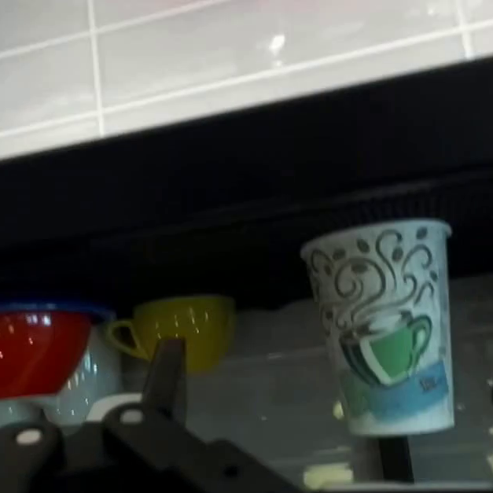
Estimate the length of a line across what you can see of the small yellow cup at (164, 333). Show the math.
True size ~ 11.3 cm
Endpoints: (106, 333), (233, 333)
Apparent size = 233 - 106 = 127 px
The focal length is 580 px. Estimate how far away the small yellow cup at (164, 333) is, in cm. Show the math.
Distance = focal length * true size / apparent size = 580 * 11.3 / 127 = 51.6 cm
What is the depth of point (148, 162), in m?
0.270
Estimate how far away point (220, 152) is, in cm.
26.2
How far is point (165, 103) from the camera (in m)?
0.669
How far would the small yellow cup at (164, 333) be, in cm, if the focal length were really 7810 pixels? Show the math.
Distance = focal length * true size / apparent size = 7810 * 11.3 / 127 = 694.9 cm
